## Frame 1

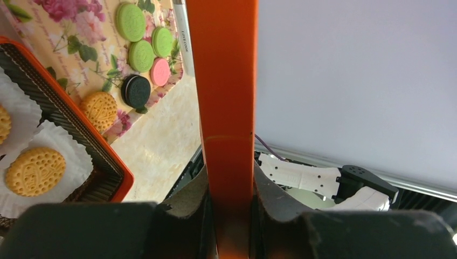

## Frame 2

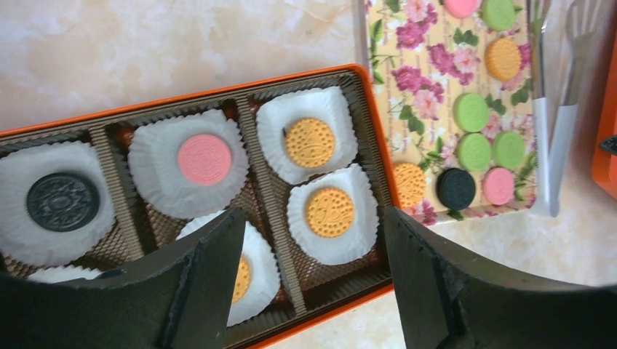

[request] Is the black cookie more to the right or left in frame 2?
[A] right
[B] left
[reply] B
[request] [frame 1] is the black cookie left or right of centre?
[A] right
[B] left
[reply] B
